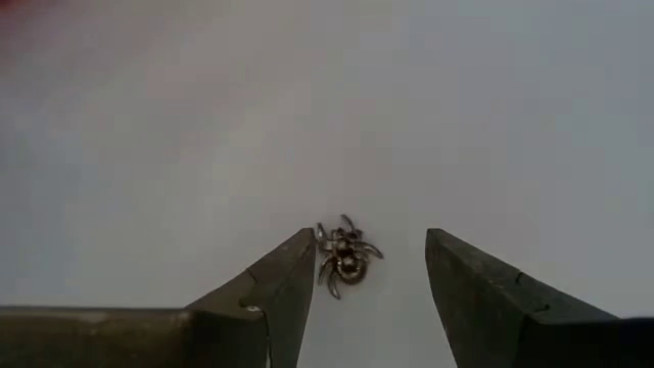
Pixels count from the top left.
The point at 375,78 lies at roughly 0.156 m from the camera.
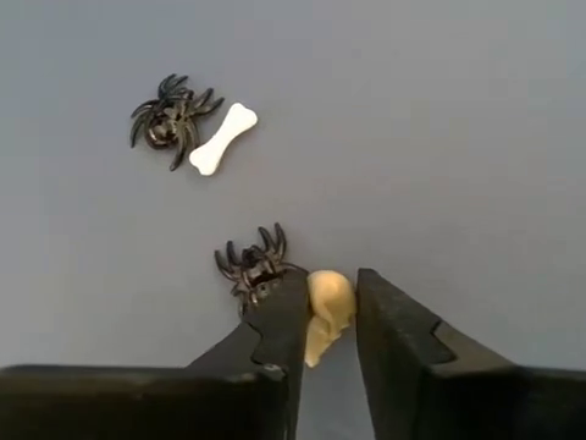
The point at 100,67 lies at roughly 0.139 m from the camera.
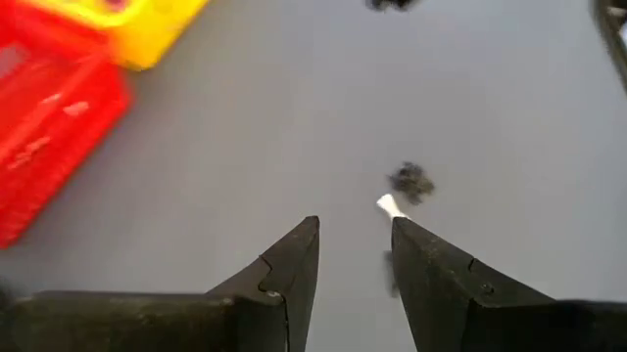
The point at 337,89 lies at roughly 0.261 m from the camera.
